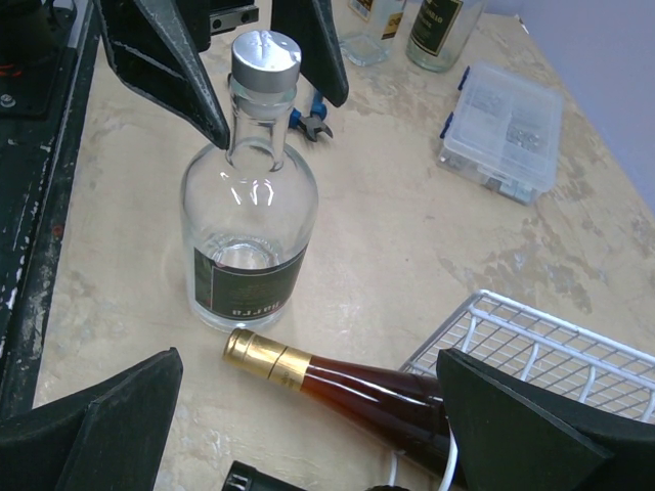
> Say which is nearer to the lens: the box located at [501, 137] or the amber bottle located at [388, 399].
Going with the amber bottle.
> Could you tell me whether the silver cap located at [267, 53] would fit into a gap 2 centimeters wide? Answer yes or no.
no
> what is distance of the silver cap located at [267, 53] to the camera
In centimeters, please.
It's roughly 20.6 centimeters from the lens.
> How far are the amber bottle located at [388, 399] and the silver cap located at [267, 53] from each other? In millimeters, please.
Looks like 234 millimeters.
